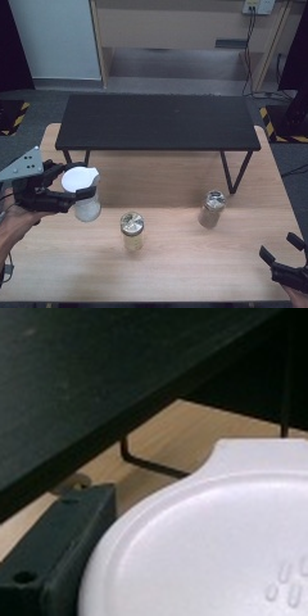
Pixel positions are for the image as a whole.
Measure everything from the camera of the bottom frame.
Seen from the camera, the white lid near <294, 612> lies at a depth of 0.069 m.
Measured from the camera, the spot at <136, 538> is 0.082 m away.
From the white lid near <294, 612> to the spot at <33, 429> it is 0.226 m.
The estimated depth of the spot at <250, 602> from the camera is 0.071 m.
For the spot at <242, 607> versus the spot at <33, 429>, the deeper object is the spot at <33, 429>.
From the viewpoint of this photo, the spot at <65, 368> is 0.345 m away.
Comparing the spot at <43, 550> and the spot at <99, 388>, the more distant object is the spot at <99, 388>.
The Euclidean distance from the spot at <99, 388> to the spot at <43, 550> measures 0.246 m.
